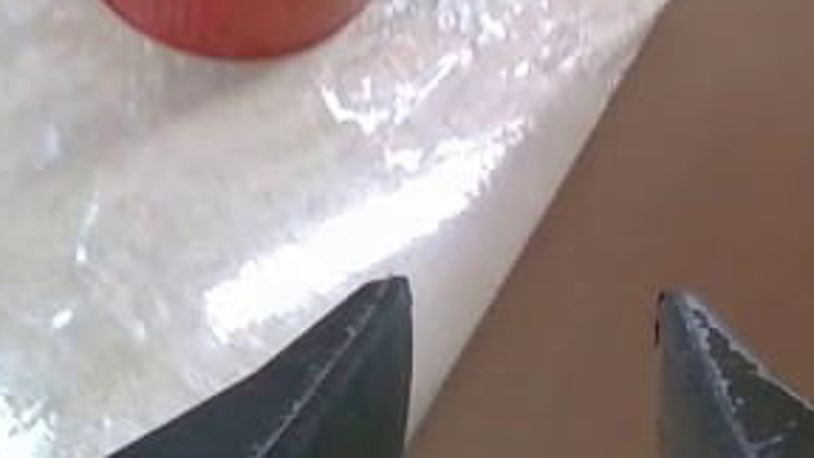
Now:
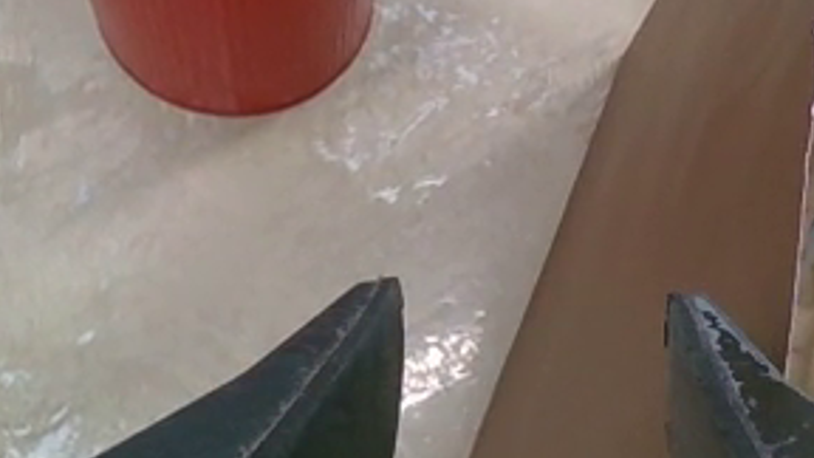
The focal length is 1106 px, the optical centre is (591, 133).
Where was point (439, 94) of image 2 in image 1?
[462, 47]
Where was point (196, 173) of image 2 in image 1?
[188, 127]
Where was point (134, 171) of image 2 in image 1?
[114, 121]
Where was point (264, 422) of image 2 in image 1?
on the gripper
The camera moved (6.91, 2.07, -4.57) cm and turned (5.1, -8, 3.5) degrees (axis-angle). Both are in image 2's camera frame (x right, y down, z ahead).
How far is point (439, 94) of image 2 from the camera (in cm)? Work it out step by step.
In image 1: (462, 47)
Lens distortion: small
Without the rotation = (462, 47) rotated by (-5.1, 8, -3.5) degrees = (615, 149)
Disparity in x = 615 - 439 = 176 px
Pixels from centre = 615 - 591 = 24 px
Depth = (focal length × move right - pixels from centre × move ahead) / disparity = (1106 × 6.91 - 24 × (-4.57)) / 176 = (7642.46 - (-109.68)) / 176 = 7752.14 / 176 = 44.0 cm
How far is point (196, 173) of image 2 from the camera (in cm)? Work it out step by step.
In image 1: (188, 127)
Lens distortion: small
Without the rotation = (188, 127) rotated by (-5.1, 8, -3.5) degrees = (357, 243)
Disparity in x = 357 - 196 = 161 px
Pixels from centre = 357 - 591 = -234 px
Depth = (focal length × move right - pixels from centre × move ahead) / disparity = (1106 × 6.91 - (-234) × (-4.57)) / 161 = (7642.46 - 1069.38) / 161 = 6573.08 / 161 = 40.8 cm
